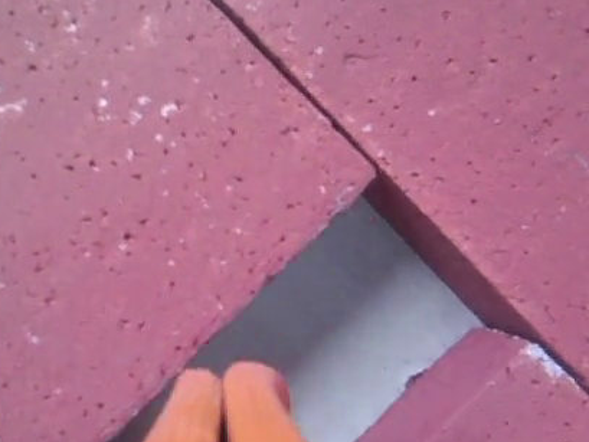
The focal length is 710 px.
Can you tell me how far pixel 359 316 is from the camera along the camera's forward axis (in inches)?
8.85

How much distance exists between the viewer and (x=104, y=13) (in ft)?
0.601

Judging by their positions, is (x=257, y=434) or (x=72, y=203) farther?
(x=72, y=203)

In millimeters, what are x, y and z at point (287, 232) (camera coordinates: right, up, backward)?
(-2, -3, -182)

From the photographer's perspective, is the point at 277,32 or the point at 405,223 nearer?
the point at 277,32

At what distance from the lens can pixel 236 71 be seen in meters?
0.184

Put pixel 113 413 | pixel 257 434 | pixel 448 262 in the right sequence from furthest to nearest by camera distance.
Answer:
pixel 448 262 → pixel 113 413 → pixel 257 434

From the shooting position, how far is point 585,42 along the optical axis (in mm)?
188

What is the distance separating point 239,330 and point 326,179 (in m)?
0.066

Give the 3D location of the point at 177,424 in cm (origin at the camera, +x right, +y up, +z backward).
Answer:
(-1.5, -2.7, -9.3)

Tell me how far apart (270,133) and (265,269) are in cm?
3.5

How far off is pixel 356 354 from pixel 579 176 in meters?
0.083

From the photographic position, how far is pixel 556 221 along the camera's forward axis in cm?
18.4

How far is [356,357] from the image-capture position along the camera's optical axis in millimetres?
224

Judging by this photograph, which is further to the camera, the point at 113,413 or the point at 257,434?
the point at 113,413

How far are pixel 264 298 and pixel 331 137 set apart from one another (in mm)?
65

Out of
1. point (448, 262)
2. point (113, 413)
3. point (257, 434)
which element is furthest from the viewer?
point (448, 262)

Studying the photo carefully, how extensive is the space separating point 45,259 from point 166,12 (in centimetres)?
7.2

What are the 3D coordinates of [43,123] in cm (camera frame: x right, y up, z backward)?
(-6.5, 2.6, -18.1)

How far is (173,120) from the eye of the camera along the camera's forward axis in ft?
0.598

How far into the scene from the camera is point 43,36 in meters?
0.182

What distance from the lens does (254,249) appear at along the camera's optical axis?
18.1 cm
